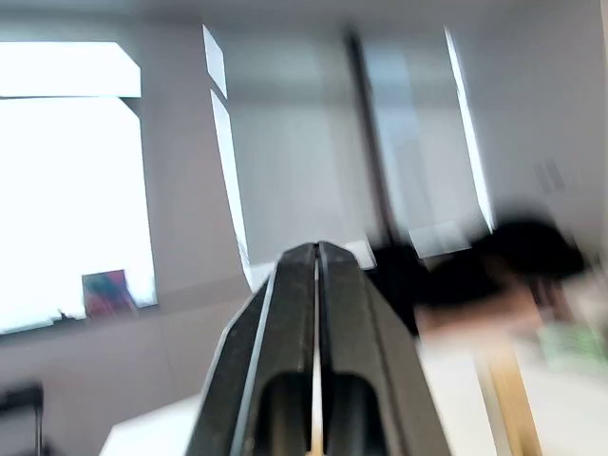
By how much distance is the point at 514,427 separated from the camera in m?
0.237

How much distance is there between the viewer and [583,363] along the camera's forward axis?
2.087 feet

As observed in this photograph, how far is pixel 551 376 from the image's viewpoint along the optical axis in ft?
2.047

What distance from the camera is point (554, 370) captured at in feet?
2.120

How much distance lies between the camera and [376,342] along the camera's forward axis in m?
0.060

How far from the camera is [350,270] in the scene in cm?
7.4

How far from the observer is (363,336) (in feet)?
0.197

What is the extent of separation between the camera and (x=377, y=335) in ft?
0.200

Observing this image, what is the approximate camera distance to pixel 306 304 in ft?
0.214
